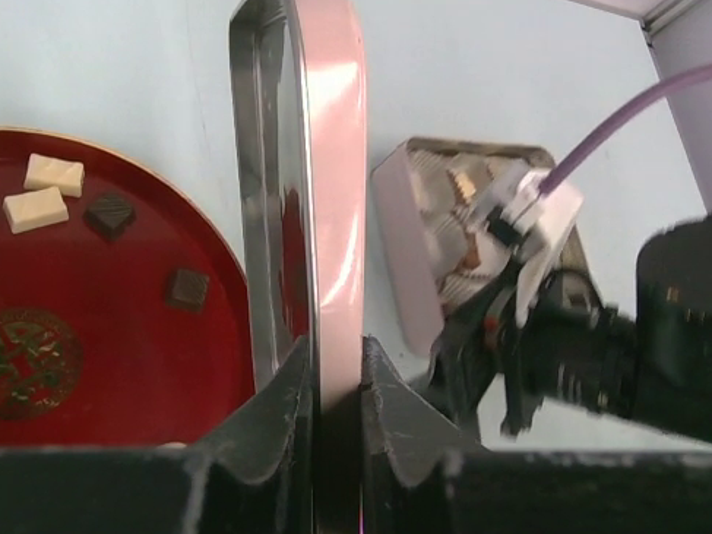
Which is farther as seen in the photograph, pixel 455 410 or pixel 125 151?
pixel 125 151

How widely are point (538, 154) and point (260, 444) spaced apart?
1.850ft

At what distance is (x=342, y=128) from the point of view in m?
0.101

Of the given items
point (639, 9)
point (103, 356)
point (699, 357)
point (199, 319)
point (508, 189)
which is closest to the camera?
point (699, 357)

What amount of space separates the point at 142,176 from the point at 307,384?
334 millimetres

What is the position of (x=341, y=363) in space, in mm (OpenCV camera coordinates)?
(-3, 19, 111)

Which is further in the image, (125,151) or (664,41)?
(664,41)

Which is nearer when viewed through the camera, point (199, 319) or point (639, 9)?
point (199, 319)

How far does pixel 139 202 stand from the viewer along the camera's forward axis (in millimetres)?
406

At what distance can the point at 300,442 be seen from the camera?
0.079m

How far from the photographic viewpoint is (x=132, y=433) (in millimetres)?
359

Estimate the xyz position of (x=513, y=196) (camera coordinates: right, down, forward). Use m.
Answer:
(0.079, -0.035, 0.288)

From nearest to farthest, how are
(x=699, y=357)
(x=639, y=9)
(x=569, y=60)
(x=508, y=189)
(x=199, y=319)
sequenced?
(x=699, y=357) < (x=508, y=189) < (x=199, y=319) < (x=569, y=60) < (x=639, y=9)

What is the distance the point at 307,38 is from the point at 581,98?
70.4 centimetres

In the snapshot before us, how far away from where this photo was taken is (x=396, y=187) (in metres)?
0.490

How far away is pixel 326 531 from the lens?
0.112 metres

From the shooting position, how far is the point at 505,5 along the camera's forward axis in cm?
71.0

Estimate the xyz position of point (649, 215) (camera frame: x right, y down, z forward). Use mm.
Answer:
(362, -63, 707)

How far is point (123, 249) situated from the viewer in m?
0.393

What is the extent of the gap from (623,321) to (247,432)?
0.276 m

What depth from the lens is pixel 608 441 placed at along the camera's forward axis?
1.828 feet

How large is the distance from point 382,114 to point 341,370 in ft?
1.548

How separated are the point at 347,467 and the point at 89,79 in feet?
1.351
